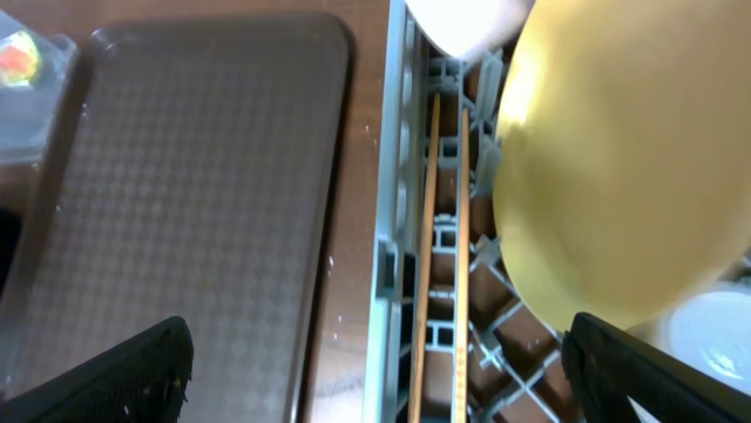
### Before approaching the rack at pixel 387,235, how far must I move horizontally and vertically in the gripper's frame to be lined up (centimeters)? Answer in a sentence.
The sideways and vertical offset from the gripper's axis to the rack at pixel 387,235 is 0.8 centimetres right and 2.3 centimetres down.

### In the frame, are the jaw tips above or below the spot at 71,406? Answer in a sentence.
The jaw tips appear above the spot at 71,406 in the frame.

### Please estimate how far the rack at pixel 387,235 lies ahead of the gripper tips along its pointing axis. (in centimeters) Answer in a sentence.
The approach-axis offset between the TCP and the rack at pixel 387,235 is 10.2 centimetres.

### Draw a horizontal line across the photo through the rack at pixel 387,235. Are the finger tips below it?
Yes.

